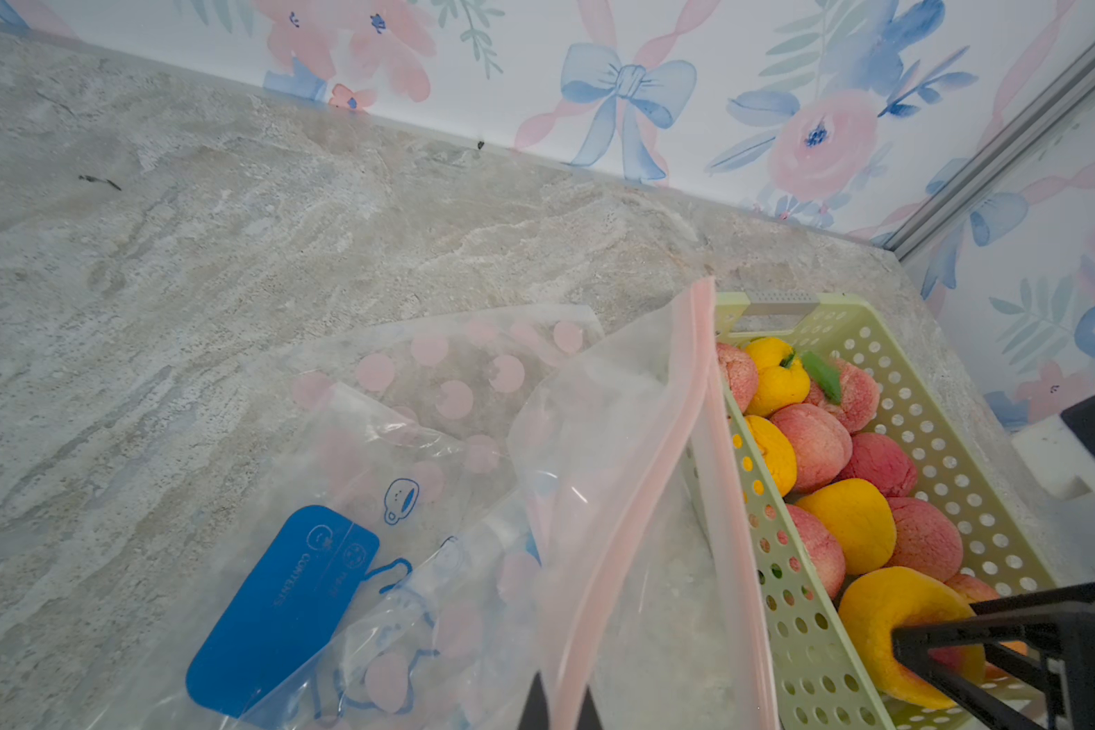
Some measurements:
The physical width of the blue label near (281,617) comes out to 4.7 centimeters.
